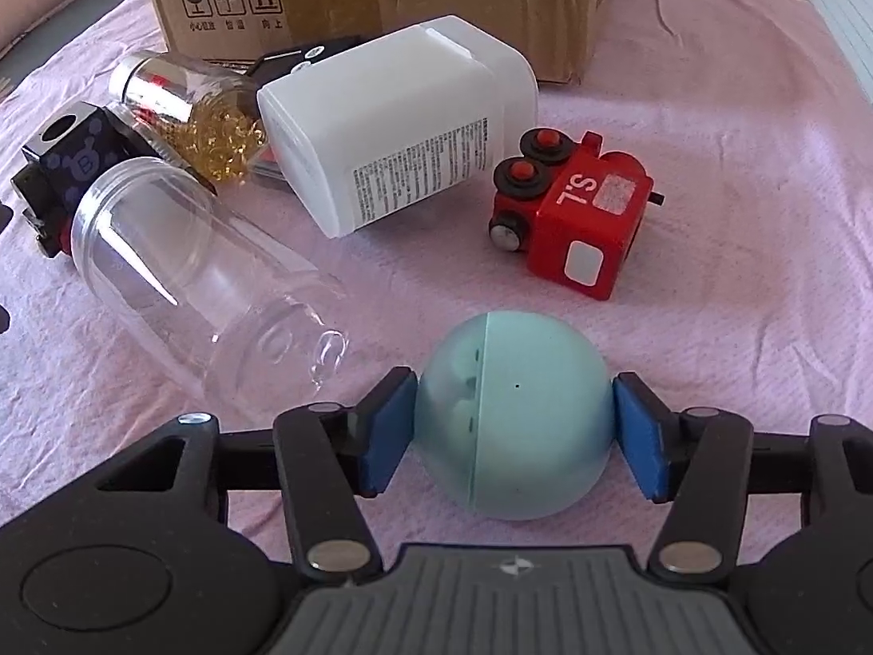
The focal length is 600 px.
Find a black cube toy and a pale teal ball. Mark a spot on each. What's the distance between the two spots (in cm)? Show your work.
Black cube toy: at (73, 170), depth ≈ 18.6 cm
Pale teal ball: at (517, 426), depth ≈ 11.6 cm
Difference in the image plane ≈ 18.7 cm
Depth difference = 18.6 − 11.6 = 7.0 cm
Straight-line distance = √(difference in the image plane² + depth difference²) = √(18.7² + 7.0²) = 20.0 cm
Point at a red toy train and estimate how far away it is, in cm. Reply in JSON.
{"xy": [575, 218], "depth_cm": 17.8}
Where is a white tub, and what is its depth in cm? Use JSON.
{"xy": [401, 122], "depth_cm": 17.8}
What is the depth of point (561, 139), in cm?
20.4
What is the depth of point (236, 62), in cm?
30.1
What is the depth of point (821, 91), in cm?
28.0
